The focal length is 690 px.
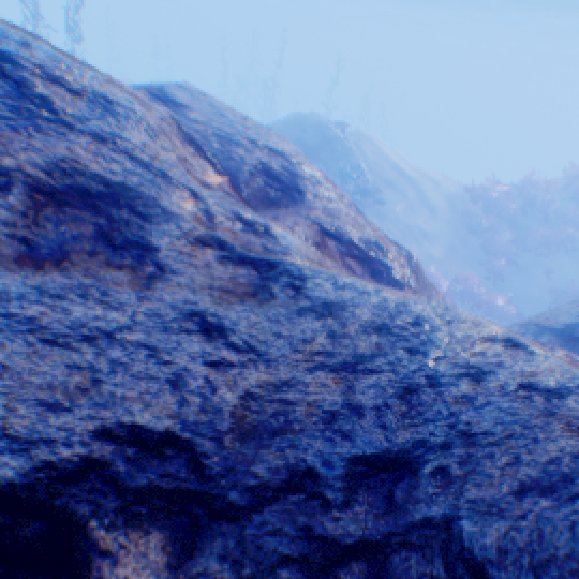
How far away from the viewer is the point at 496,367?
388cm

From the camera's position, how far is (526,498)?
3.16 meters

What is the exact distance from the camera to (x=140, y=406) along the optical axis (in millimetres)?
3306

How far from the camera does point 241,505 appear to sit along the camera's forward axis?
3.27 m

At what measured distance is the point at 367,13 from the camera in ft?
224

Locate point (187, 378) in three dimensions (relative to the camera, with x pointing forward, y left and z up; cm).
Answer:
(350, 49, -47)

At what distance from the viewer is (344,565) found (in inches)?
120

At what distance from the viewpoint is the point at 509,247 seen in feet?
73.7

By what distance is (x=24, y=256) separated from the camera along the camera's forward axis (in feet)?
12.1

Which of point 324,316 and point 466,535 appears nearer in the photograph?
point 466,535

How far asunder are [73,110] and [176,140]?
84 cm

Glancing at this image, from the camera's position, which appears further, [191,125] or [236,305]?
[191,125]

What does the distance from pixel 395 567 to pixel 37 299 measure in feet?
6.99

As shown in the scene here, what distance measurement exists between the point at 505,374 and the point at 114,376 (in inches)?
83.1

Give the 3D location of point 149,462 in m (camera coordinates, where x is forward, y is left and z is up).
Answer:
(3.21, 0.63, -0.82)

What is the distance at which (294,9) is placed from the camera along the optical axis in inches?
3033

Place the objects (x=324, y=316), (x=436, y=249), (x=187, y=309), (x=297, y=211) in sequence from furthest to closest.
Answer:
1. (x=436, y=249)
2. (x=297, y=211)
3. (x=324, y=316)
4. (x=187, y=309)

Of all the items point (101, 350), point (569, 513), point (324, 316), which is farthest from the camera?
point (324, 316)

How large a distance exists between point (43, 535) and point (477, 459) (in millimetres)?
2050

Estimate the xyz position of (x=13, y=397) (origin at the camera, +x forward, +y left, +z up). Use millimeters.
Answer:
(3129, 1161, -497)

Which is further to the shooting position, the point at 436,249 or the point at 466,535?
the point at 436,249

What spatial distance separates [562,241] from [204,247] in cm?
2081

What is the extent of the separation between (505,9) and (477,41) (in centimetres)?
2521
